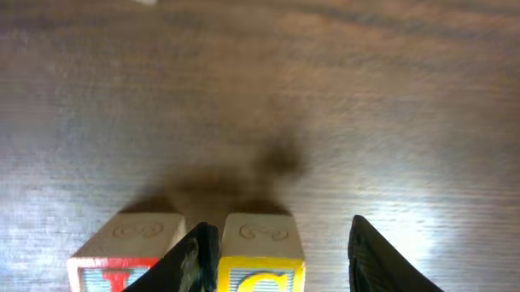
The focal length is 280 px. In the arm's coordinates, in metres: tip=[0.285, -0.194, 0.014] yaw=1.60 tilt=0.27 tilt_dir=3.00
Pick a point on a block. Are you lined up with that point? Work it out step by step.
Block: pixel (262, 261)
Going straight down, the gripper lands at: (271, 236)
Offset right in the image ~ -0.003 m
Offset up in the image ~ -0.003 m
Image right, in the arm's axes = (cos(yaw), sin(yaw)) = (cos(1.60), sin(1.60)) = (-0.029, 1.000)
Image up, in the arm's axes = (-sin(yaw), cos(yaw)) = (-1.000, -0.029)
Move = offset right * image right + offset up * image up = -0.003 * (-0.029, 1.000) + (-0.003) * (-1.000, -0.029) = (0.003, -0.003) m
New position = tip + move = (0.285, -0.194) + (0.003, -0.003) = (0.288, -0.197) m
Distance to move = sqrt(0.003**2 + (-0.003)**2) = 0.004 m
Lined up (within 0.02 m)? 0.004 < 0.02, so yes
